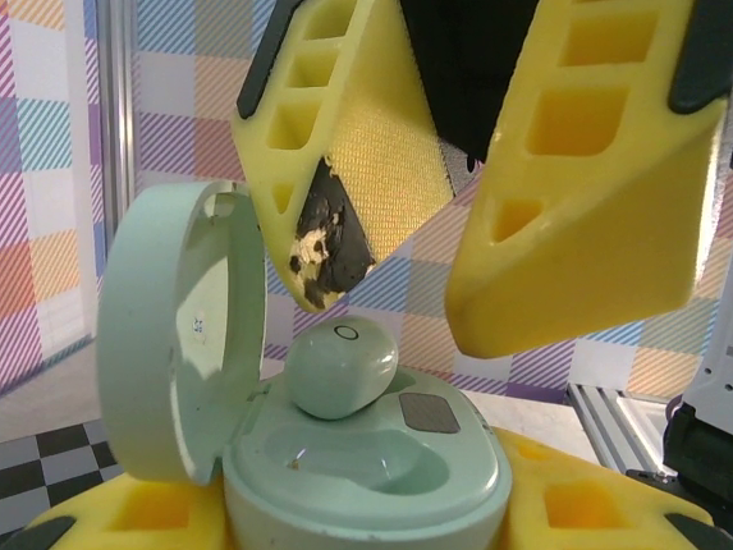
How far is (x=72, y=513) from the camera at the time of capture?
0.202 feet

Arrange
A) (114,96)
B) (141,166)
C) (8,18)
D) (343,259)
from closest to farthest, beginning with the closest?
(343,259)
(8,18)
(114,96)
(141,166)

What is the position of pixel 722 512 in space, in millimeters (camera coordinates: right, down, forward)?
(303, 202, 427)

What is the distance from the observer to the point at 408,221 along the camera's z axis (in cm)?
10.6

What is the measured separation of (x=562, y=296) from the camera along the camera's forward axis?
6.2 centimetres

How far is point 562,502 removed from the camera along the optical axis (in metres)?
0.07

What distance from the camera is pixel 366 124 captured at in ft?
0.29

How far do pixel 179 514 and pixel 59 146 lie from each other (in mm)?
757

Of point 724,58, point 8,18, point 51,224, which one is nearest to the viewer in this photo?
point 724,58

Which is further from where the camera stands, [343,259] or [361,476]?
[343,259]

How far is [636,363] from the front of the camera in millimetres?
754

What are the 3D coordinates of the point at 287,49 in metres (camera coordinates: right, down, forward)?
(-0.015, -0.043, 0.094)

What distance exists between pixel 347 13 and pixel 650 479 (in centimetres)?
60.9

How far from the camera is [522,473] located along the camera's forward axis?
0.07 meters

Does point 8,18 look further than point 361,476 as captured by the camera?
Yes

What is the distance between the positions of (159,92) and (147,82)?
2.3 cm

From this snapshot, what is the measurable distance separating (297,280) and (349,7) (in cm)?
5.4

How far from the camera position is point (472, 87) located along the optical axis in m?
0.13

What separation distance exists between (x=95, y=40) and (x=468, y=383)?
29.95 inches

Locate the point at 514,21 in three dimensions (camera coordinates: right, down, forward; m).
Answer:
(0.033, -0.056, 0.110)

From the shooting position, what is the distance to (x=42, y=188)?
2.156 feet

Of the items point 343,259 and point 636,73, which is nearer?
point 636,73

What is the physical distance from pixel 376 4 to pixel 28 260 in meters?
0.71
